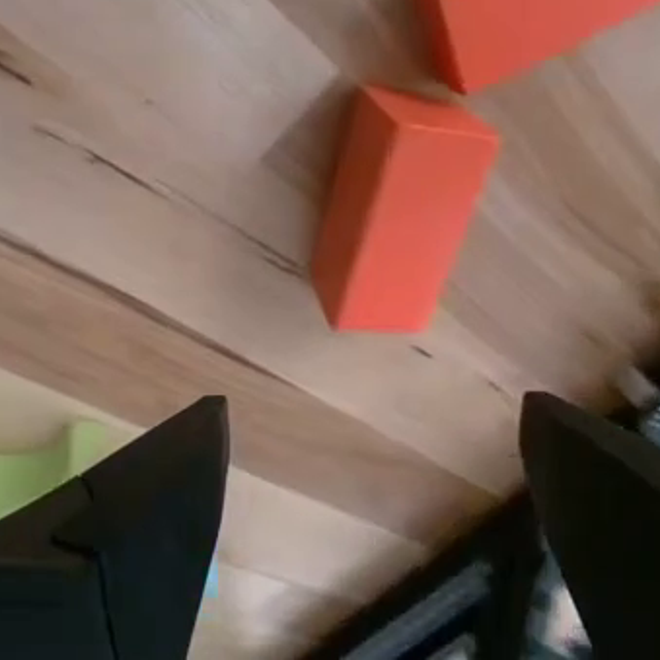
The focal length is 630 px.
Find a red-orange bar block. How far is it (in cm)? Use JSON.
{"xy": [421, 145], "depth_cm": 14.8}
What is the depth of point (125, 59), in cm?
15.2
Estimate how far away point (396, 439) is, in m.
0.254
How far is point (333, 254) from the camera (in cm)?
17.7
